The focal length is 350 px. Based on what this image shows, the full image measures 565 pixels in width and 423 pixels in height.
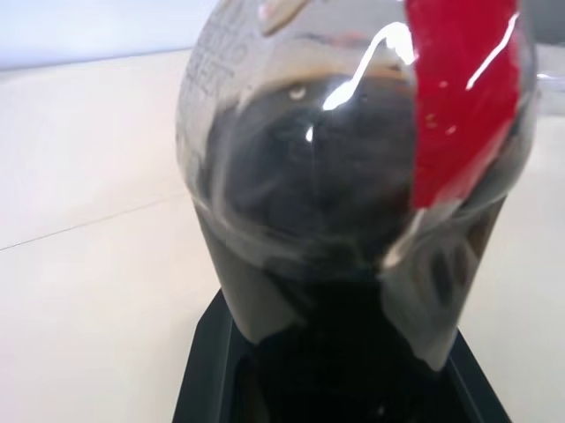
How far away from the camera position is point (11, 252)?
20.1cm

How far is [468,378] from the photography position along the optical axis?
61 mm

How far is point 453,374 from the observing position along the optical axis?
0.06 metres

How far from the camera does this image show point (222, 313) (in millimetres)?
70
